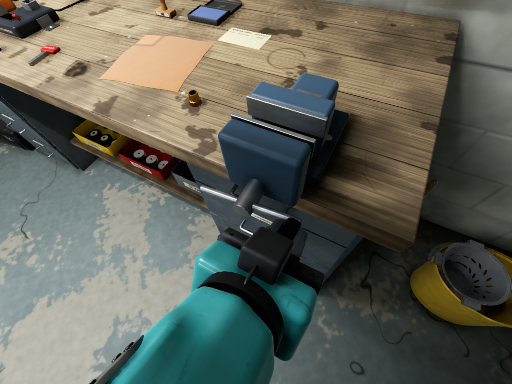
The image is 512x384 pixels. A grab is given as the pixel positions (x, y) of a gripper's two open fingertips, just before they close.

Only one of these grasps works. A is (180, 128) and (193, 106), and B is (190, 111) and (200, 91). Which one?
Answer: B

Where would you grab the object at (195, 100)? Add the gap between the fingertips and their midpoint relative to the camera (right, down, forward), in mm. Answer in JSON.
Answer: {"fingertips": [[184, 104], [206, 98]], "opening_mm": 46, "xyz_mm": [-129, -192, 510]}

